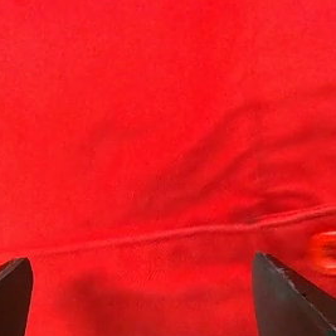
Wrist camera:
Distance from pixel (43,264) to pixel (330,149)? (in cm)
11.1 centimeters.

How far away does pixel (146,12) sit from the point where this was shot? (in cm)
17.5 centimeters.

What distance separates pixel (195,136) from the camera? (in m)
0.164 meters.

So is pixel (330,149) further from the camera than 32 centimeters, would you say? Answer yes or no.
No.

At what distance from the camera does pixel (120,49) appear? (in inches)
7.0 inches.

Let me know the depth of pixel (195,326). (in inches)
6.6 inches.

